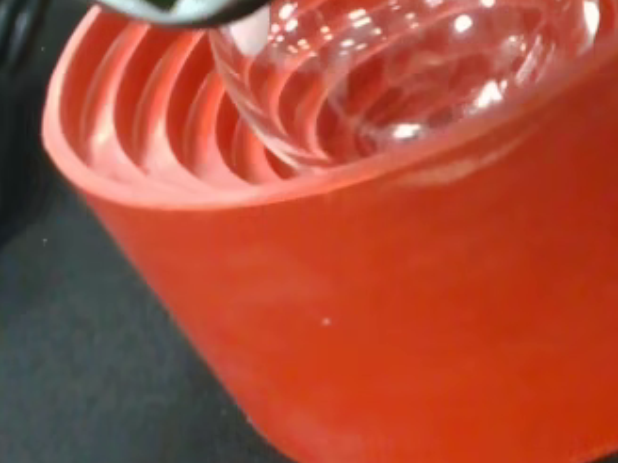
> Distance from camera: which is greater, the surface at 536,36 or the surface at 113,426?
The surface at 113,426
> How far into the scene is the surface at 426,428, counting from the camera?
About 131 mm
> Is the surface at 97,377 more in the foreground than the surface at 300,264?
No
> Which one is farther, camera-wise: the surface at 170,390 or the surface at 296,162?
The surface at 170,390
